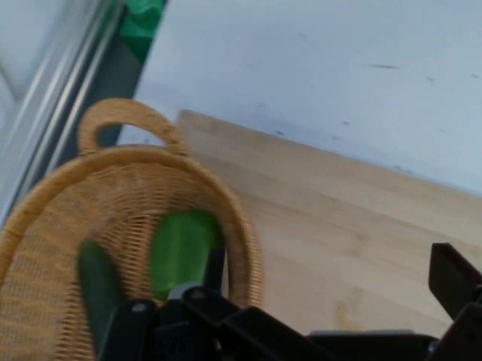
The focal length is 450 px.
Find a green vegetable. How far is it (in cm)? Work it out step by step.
Location: (181, 247)
Opposite edges: (158, 297), (200, 210)
Span in the image = √((200 - 158)² + (297 - 210)²) = 97 px
Physical span ≈ 8.4 cm
Distance = focal length × physical span / span in the image = 450 × 8.4 / 97 = 39.0 cm
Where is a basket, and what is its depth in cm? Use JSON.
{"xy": [225, 204], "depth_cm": 41.0}
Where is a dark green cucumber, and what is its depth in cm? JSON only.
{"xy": [98, 290], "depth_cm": 42.5}
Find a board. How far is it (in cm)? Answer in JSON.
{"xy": [340, 225], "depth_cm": 43.0}
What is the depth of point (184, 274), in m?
0.376
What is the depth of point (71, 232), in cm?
47.8
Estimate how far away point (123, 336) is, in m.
0.109
